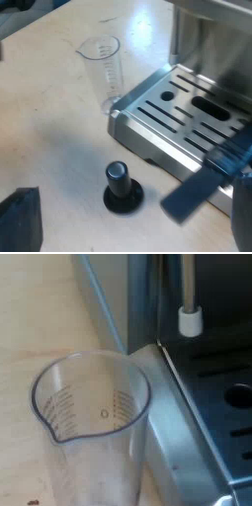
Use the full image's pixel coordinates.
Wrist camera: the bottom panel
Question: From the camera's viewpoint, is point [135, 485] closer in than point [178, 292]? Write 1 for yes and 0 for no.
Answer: 1

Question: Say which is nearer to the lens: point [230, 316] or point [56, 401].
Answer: point [56, 401]

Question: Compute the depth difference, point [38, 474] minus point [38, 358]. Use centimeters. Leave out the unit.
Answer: -7.4

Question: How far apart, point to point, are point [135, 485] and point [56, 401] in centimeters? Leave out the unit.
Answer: 5.6

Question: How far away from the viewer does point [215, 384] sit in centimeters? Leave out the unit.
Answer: 34.2

